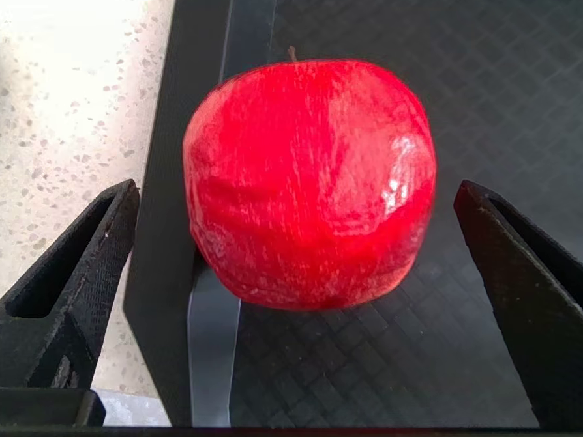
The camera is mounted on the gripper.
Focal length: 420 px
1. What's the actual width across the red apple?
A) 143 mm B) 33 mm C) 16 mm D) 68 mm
D) 68 mm
